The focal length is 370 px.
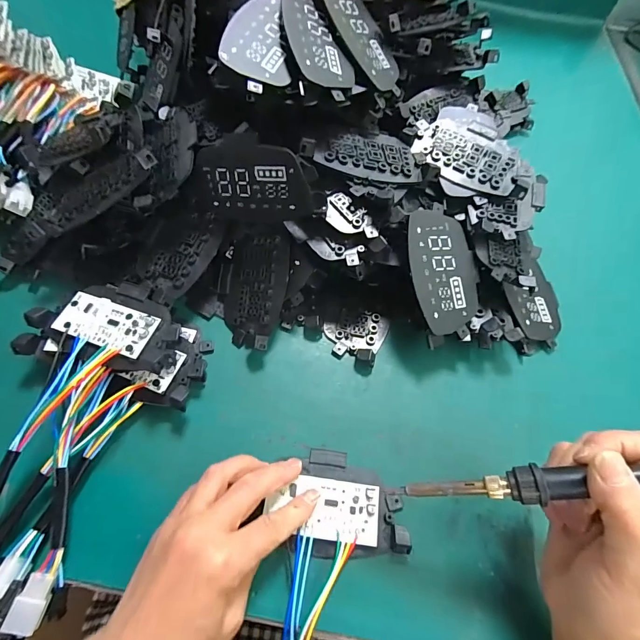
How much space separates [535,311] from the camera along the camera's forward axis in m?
0.350

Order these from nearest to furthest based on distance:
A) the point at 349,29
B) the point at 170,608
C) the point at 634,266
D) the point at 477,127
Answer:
the point at 170,608, the point at 349,29, the point at 477,127, the point at 634,266

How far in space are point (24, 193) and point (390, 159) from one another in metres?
0.344

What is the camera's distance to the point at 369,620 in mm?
242

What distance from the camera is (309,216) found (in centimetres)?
30.7

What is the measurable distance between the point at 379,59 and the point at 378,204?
0.140 m

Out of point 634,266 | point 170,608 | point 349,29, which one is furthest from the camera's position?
point 634,266

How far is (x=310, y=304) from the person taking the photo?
1.167 feet

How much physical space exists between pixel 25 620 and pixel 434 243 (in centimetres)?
37.7

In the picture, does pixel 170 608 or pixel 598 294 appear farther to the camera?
pixel 598 294

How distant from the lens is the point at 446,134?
0.353m

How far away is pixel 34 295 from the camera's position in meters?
0.346

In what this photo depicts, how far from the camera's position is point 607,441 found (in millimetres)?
198

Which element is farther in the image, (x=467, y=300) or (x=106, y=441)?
(x=467, y=300)

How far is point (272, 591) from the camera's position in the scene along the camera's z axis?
0.814ft

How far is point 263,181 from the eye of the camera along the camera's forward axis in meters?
0.299

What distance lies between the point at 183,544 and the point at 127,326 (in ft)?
0.533

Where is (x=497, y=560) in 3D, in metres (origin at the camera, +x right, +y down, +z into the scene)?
(0.125, 0.170, 0.262)

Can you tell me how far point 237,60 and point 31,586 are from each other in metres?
0.378

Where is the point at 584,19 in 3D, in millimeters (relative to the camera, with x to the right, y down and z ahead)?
(499, -566, 699)

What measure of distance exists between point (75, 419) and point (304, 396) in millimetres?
170

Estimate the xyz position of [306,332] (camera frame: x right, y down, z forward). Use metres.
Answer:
(-0.012, 0.011, 0.342)
